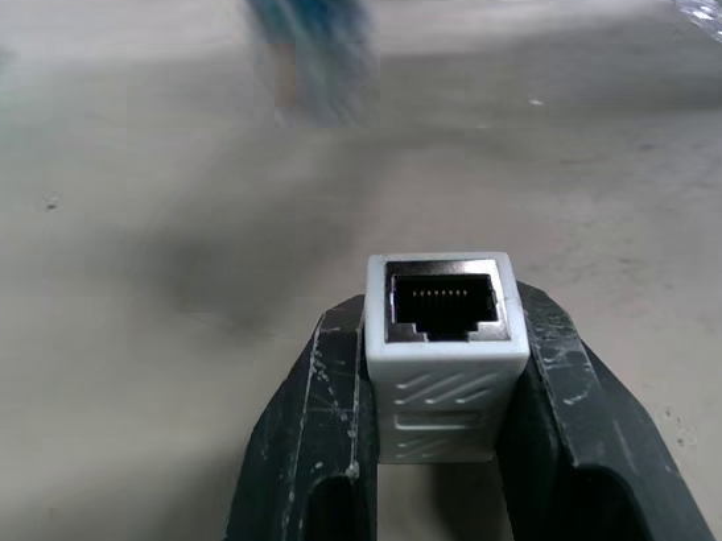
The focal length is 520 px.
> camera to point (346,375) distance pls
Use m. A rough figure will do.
0.07 m.
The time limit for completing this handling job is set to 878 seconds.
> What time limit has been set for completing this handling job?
878 seconds
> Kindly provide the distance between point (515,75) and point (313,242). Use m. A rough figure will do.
0.10 m.
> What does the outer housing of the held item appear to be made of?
The outer housing appears to be made of plastic.
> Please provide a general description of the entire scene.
Two dark, scratched gripper jaws hold a small white item with a rectangular socket facing the camera. Behind it is a pale grey surface with soft shadows, and a blurred blue and brownish shape appears near the top. A shiny, transparent-looking item is partly visible in the upper right corner.
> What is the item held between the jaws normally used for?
It is normally used to connect network cables.
